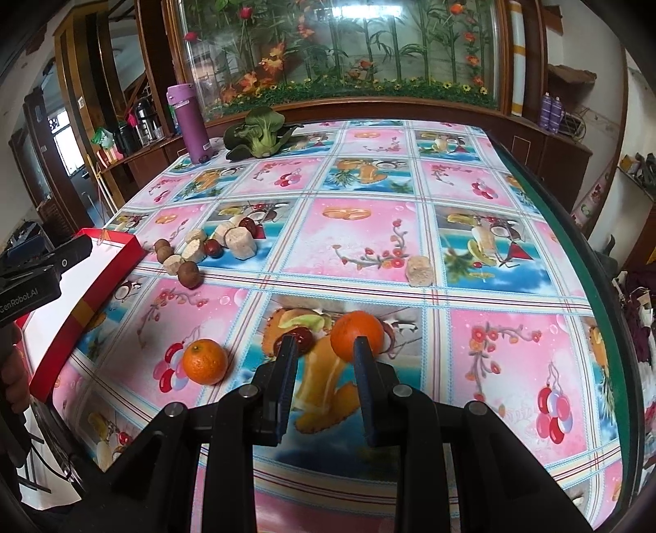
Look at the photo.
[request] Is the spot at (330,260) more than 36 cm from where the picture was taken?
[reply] No
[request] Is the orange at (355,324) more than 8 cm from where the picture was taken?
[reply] Yes
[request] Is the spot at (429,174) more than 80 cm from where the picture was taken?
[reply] No
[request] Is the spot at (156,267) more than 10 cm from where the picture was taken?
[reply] Yes
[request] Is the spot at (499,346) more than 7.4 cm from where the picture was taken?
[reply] Yes
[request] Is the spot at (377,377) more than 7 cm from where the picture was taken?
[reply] Yes
